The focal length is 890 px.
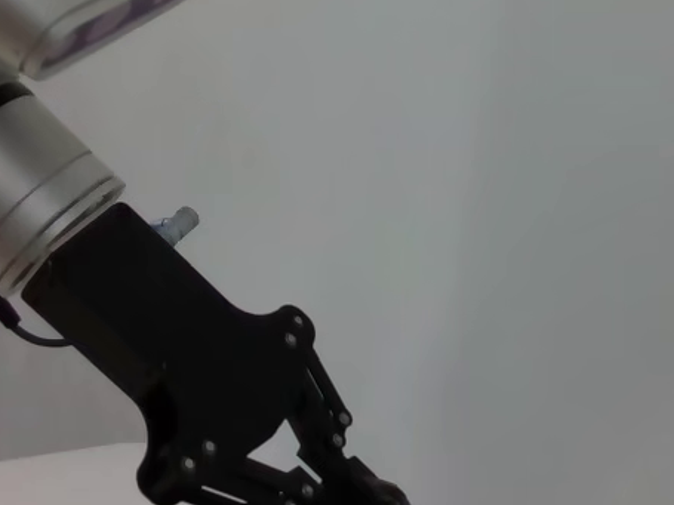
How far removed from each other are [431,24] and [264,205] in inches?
8.27

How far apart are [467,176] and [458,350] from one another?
0.108 meters

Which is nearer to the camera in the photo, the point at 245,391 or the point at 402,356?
the point at 245,391

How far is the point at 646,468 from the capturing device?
18.18 inches

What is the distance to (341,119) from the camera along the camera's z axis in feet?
2.042

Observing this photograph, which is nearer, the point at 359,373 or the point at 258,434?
the point at 258,434

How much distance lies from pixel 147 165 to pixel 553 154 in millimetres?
441

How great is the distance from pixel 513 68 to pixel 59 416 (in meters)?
0.686

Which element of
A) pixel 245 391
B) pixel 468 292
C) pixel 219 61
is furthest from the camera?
pixel 219 61

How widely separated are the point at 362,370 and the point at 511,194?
0.587 ft

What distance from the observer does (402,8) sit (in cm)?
57.2

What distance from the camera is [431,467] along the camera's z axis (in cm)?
57.8

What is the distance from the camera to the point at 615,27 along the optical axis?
46.1 cm

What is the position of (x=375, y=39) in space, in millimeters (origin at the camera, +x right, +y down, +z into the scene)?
(26, -141, 592)

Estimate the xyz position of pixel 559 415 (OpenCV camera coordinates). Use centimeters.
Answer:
(12.5, 9.2, 50.1)

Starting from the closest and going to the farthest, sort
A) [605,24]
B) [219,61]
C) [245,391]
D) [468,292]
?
1. [245,391]
2. [605,24]
3. [468,292]
4. [219,61]

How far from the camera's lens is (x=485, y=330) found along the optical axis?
0.538 metres

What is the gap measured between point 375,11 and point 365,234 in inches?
5.86

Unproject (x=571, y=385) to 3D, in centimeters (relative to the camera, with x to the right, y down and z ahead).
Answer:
(13.0, 7.4, 49.4)

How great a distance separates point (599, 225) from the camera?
0.474m

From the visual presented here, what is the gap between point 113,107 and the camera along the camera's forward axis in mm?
861

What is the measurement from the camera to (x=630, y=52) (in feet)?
1.494

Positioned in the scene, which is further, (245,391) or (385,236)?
(385,236)
